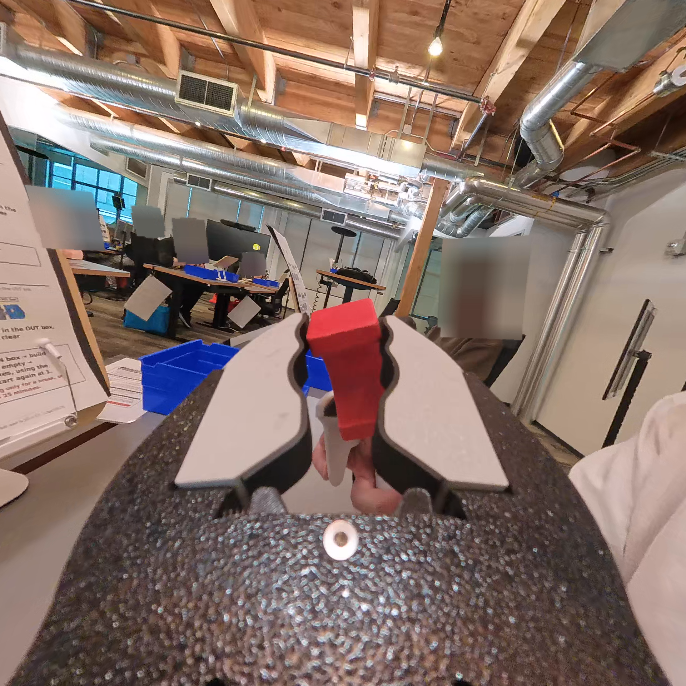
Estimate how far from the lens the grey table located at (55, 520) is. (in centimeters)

30.4

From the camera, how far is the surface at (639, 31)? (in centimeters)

144.8

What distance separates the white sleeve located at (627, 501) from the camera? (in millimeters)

310

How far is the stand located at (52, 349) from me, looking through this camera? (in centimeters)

30.5

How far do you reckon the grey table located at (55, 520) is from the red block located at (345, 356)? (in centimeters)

39.4

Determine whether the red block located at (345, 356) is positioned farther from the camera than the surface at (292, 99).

no

